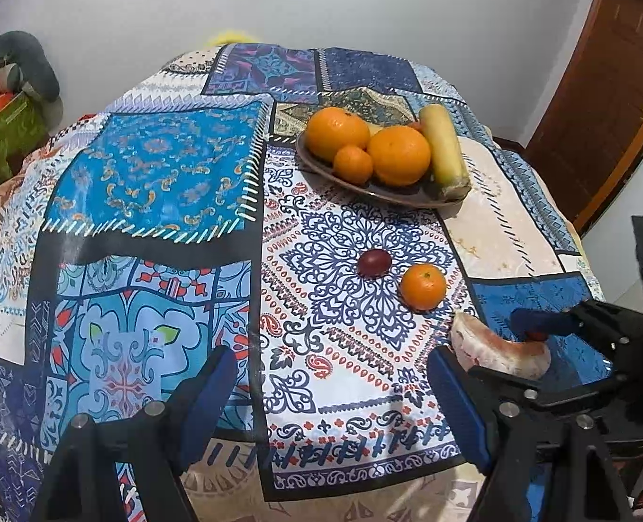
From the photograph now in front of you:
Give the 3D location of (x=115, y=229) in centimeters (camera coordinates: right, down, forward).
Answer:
(-17.6, -2.8, 20.3)

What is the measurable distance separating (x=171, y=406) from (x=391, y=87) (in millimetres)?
592

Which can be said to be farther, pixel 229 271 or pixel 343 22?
pixel 343 22

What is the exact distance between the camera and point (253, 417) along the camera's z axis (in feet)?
0.47

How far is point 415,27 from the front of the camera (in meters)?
1.04

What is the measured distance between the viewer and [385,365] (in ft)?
0.57

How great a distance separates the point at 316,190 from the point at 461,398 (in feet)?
0.76

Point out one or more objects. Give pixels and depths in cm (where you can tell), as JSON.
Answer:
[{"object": "brown plate", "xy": [379, 193]}, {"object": "brown door", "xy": [616, 100]}, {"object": "dark red fruit", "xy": [373, 262], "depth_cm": 21.1}, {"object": "segment", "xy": [498, 353], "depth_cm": 16.3}]

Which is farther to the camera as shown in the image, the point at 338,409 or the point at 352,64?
the point at 352,64

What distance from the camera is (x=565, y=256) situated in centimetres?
27.5

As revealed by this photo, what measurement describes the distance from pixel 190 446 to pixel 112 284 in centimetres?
16.6

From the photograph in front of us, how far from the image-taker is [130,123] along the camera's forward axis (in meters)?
0.32

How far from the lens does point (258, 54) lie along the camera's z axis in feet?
1.56

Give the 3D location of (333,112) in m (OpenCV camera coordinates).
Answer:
(0.011, -0.149, 0.266)

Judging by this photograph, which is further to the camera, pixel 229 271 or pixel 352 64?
pixel 352 64

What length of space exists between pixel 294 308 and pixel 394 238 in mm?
109

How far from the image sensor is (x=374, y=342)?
0.18 meters

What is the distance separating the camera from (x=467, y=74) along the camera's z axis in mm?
1292
